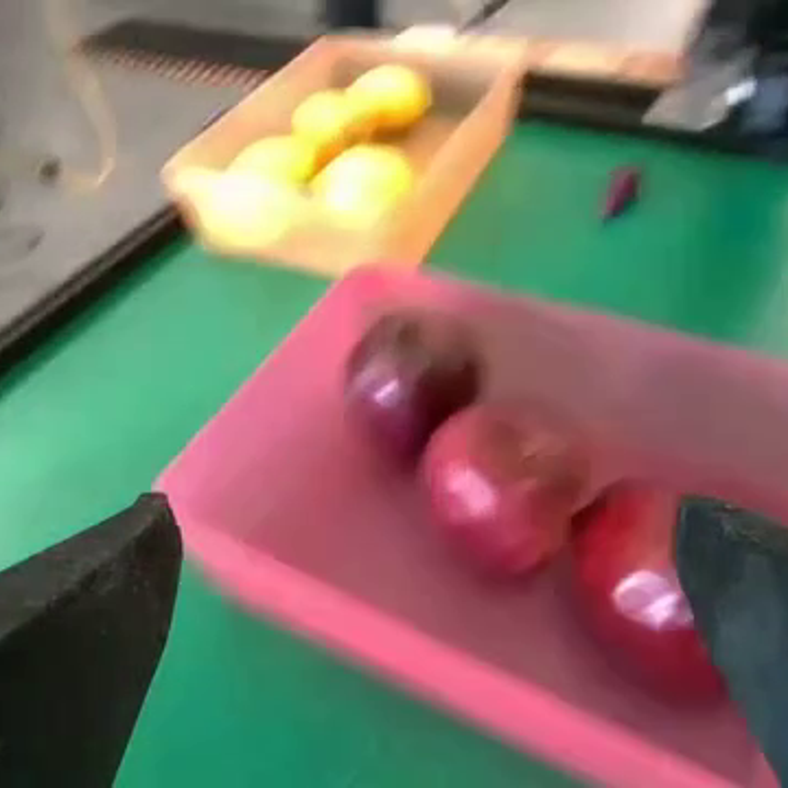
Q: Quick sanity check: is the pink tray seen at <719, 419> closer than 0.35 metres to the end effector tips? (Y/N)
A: Y.
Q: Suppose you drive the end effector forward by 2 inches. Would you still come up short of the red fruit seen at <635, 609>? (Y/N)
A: Y.
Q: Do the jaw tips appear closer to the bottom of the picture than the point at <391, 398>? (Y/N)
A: Y.
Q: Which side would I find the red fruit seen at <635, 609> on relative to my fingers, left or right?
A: Right.
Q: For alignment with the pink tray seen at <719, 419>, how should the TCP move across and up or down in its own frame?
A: Right 0.156 metres / down 0.067 metres.
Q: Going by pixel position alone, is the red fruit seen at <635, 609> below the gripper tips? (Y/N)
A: Y.
